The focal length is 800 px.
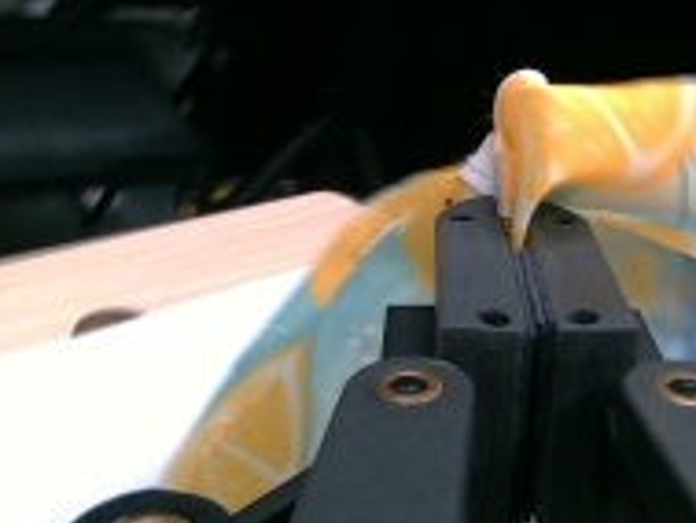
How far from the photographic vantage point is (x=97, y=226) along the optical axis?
1.513m

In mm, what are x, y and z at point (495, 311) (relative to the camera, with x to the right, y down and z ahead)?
(16, 6, 87)

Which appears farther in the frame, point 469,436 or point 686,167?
point 686,167

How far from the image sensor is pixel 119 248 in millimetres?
524

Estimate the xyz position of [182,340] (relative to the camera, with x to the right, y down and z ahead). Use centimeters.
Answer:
(-8.8, 4.3, 45.1)

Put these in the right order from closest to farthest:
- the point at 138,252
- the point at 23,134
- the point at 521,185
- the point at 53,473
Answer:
1. the point at 521,185
2. the point at 53,473
3. the point at 138,252
4. the point at 23,134

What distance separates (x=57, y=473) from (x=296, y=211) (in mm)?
297

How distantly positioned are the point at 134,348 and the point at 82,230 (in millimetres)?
1122

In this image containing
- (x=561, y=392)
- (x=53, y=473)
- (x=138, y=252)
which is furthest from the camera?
(x=138, y=252)

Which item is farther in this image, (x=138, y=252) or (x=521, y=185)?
(x=138, y=252)

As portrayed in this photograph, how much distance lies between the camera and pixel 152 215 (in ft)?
5.041

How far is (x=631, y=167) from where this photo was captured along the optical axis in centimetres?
12.3

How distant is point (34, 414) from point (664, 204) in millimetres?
330

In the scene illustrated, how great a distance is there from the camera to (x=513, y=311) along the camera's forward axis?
8.7 cm

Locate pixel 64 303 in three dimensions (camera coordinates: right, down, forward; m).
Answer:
(-0.154, 0.023, 0.463)

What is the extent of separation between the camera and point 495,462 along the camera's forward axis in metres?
0.086

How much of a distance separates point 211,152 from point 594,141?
1.026 m

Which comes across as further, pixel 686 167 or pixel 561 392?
pixel 686 167

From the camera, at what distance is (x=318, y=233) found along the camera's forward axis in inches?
23.28

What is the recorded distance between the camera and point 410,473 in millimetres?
63

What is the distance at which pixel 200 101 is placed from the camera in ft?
3.816

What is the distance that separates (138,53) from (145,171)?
10.76 inches

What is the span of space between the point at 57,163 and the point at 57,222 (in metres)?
0.528
